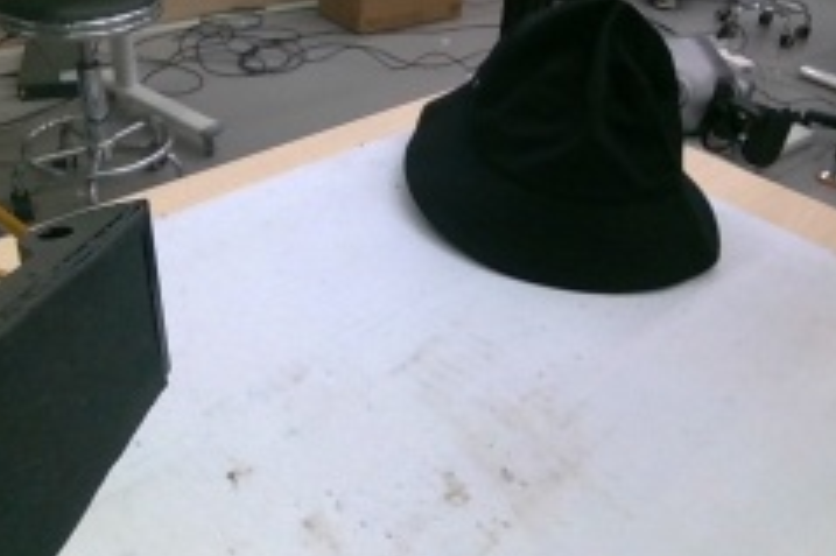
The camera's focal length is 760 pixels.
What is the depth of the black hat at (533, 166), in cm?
60.6
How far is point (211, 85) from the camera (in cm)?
235.1
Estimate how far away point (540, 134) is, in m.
0.581
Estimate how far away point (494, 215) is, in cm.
57.8
